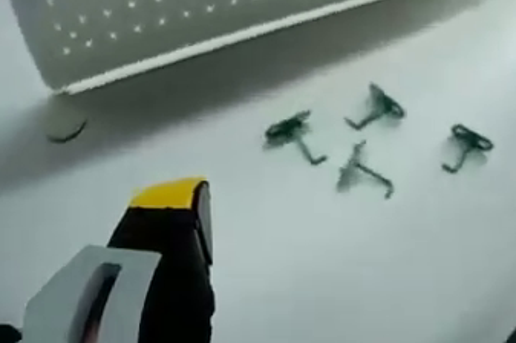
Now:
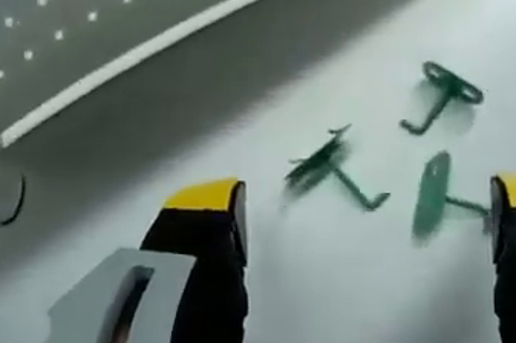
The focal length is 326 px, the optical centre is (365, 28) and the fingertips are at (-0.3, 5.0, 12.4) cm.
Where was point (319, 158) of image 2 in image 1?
[288, 126]
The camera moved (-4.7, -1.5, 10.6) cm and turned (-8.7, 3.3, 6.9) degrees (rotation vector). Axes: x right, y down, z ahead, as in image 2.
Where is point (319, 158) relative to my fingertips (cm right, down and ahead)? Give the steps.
In image 1: (288, 126)
Lens distortion: small
Without the rotation = (288, 126) rotated by (8.7, -3.3, -6.9) degrees = (280, 84)
Shift in y = 84 - 158 = -74 px
Pixels from centre = 84 - 28 = 56 px
Depth = (focal length * move down - pixels from centre * move ahead) / shift = (326 * (-1.5) - 56 * 10.6) / (-74) = (-489 - 593.6) / (-74) = -1082.6 / (-74) = 14.6 cm
Right of the camera ~ -2.2 cm
Down from the camera ~ 6.2 cm
Offset = (right, down, depth) - fingertips = (-2.2, 6.2, 14.6) - (-0.3, 5.0, 12.4) = (-1.9, 1.2, 2.2) cm
Between the fingers? no
